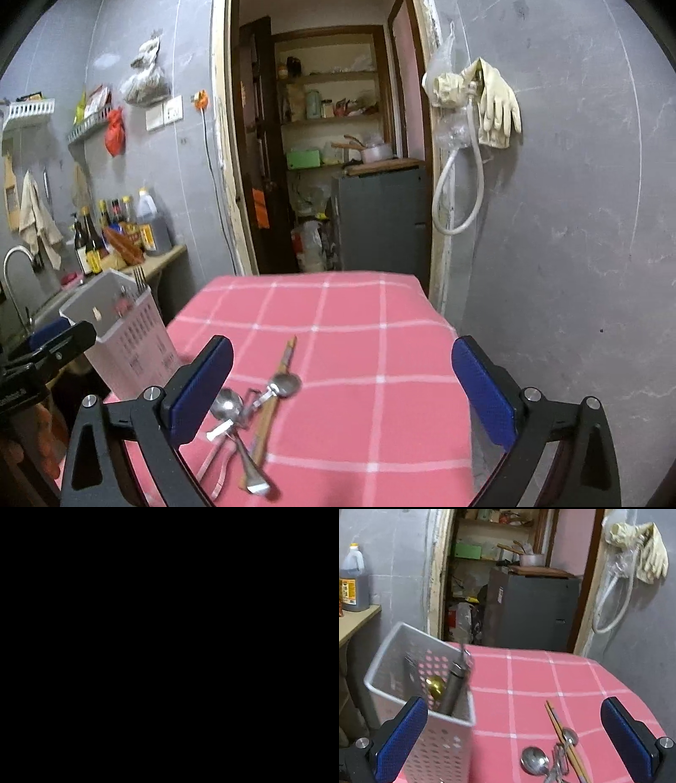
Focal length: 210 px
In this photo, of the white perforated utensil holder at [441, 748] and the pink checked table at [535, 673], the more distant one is the pink checked table.
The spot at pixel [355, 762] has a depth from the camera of 52 mm.
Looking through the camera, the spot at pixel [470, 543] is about 1864 mm away.
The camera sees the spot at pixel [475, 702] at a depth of 360 mm.
